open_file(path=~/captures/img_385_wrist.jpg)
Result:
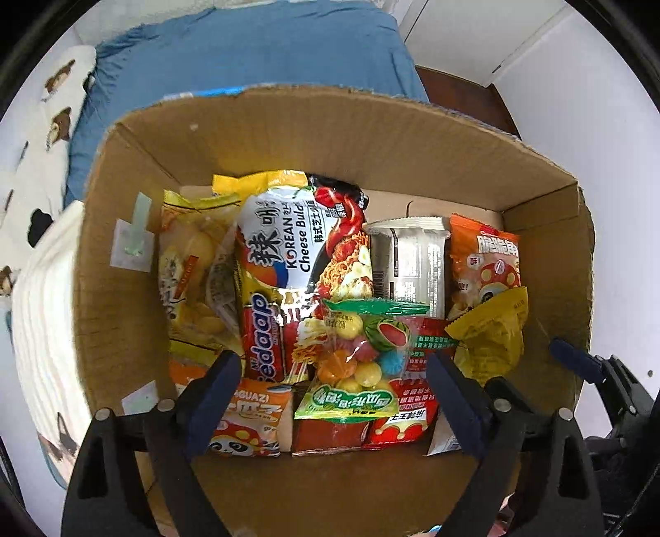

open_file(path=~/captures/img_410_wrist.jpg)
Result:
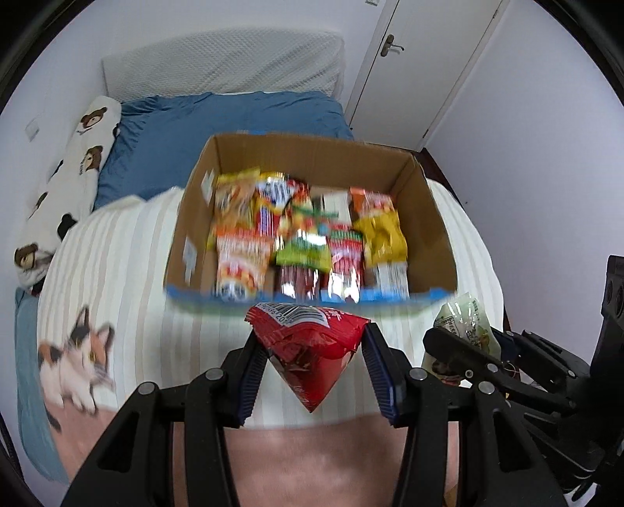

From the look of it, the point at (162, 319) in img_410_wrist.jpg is 273 millimeters from the camera.
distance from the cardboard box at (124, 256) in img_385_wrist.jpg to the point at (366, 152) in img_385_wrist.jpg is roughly 167 millimeters
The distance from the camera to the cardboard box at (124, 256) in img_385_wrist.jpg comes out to 119 millimeters.
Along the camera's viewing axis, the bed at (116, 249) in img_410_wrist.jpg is 284 millimeters out.
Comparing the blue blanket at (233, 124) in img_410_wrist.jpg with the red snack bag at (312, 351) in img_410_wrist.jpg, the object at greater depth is the blue blanket.
